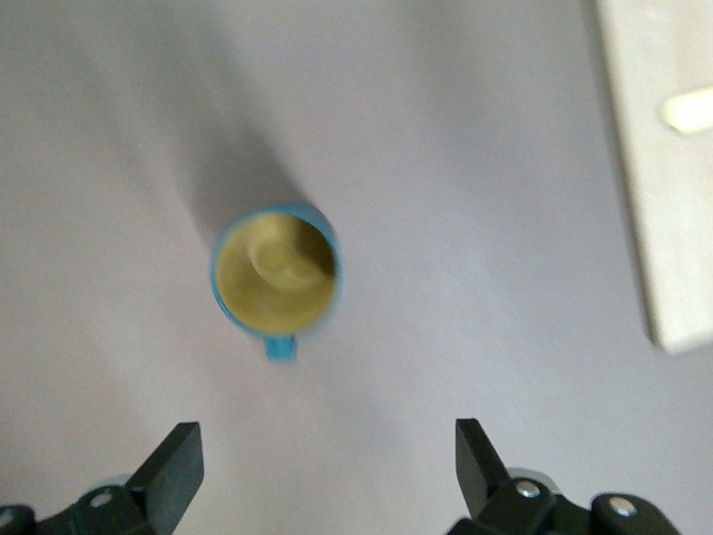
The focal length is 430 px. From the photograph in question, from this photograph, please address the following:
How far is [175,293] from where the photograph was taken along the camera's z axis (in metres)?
0.359

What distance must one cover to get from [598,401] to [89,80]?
51.7 cm

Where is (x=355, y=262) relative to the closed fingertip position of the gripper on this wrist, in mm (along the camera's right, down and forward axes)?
(8, -65, 198)

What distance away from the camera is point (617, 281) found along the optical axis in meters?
0.381

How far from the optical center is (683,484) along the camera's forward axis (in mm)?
441

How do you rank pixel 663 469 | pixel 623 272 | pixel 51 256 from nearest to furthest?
1. pixel 51 256
2. pixel 623 272
3. pixel 663 469

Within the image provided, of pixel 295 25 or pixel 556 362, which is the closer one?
pixel 295 25

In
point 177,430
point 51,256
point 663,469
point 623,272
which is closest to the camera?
point 177,430

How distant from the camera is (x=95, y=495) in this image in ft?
0.338

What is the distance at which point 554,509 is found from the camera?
0.099 metres

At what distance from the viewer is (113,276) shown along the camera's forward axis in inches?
13.91

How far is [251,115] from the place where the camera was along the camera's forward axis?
331mm

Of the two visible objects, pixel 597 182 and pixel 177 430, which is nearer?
pixel 177 430

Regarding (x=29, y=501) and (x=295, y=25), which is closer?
(x=295, y=25)

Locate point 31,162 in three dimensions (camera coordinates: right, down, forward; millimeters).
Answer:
(-254, -83, 330)

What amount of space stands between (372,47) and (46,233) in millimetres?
297

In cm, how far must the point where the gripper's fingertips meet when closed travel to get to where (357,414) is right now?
24.6

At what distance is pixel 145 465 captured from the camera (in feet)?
0.392

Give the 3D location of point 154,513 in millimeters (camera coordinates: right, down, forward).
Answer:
(-54, 65, 113)

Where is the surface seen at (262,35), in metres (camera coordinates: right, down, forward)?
(-0.072, -0.175, 0.319)

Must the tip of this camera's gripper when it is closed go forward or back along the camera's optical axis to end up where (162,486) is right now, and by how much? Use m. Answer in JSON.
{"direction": "back", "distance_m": 0.045}

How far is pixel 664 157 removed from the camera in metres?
0.347

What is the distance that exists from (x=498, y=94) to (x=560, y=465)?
357mm

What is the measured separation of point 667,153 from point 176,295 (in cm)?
42.0

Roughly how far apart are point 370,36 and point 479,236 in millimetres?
179

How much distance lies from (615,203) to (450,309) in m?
0.166

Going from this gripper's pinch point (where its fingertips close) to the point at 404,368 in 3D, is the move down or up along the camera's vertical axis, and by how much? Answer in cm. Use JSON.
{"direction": "down", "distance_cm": 3.0}
